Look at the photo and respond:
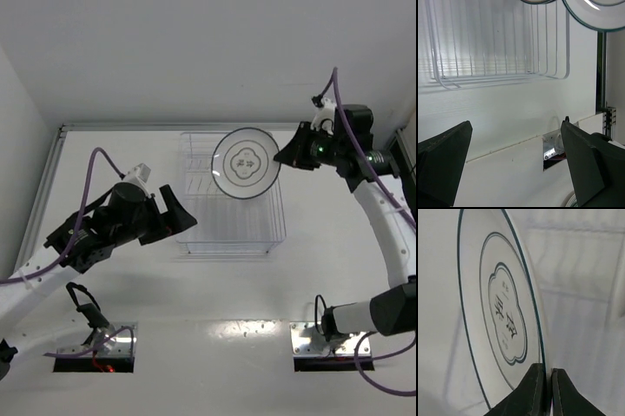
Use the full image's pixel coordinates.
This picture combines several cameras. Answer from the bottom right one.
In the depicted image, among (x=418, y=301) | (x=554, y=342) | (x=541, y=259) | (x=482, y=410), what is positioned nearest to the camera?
(x=554, y=342)

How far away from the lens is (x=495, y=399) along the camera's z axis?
21.2cm

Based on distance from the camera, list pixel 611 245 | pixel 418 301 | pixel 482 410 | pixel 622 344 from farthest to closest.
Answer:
pixel 418 301
pixel 482 410
pixel 611 245
pixel 622 344

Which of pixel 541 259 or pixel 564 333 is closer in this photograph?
pixel 564 333

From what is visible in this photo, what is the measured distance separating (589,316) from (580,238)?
0.427 feet

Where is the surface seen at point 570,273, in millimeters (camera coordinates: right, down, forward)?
(81, -64, 483)

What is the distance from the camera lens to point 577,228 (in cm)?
48.5

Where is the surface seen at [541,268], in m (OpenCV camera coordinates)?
(0.035, -0.077, 0.515)

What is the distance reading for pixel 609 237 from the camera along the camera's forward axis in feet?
1.48

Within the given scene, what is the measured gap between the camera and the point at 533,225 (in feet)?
1.75

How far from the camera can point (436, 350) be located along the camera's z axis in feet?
2.09

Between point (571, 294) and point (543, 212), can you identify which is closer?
point (571, 294)

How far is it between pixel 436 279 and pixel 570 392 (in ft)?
1.96

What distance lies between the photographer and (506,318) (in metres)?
0.19

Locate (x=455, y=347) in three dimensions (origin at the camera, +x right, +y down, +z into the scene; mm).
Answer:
(-132, 72, 607)

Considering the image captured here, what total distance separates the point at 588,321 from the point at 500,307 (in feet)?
0.94

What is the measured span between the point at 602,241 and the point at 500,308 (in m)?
0.32

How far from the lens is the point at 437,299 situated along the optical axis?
650mm

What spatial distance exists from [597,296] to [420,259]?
0.43 m

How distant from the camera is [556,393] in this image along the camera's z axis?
105 mm

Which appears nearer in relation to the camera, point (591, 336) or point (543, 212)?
point (591, 336)

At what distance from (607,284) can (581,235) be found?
0.10 m

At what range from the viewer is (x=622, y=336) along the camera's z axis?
42.3 centimetres
